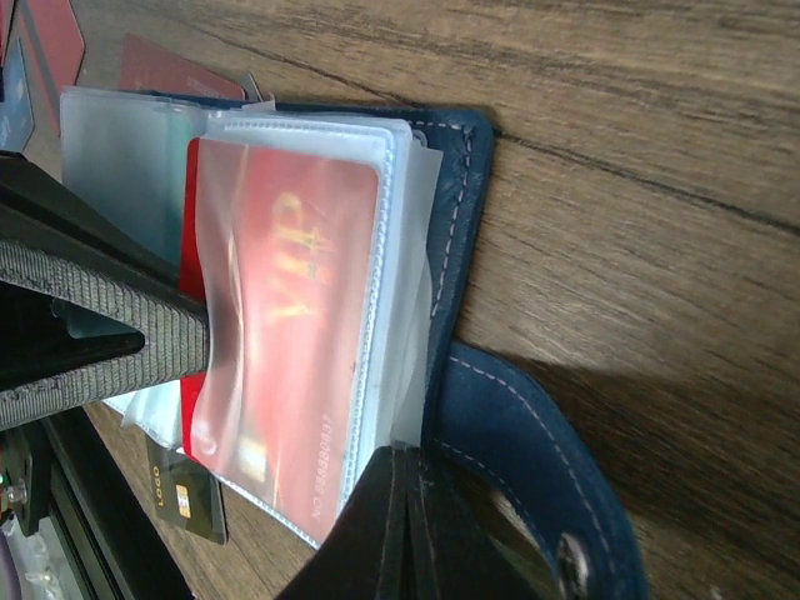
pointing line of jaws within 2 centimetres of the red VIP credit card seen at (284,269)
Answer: No
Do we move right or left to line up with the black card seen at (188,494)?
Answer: Left
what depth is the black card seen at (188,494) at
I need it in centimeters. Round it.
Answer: 17 centimetres
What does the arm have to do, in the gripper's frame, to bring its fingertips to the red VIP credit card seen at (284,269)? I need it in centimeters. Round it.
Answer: 3 centimetres to the left, then 3 centimetres up, then 2 centimetres forward
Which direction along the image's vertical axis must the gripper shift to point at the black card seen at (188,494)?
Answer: Down
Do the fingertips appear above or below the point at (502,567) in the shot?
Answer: Above
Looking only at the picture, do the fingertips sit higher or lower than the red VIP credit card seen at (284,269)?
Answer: Lower
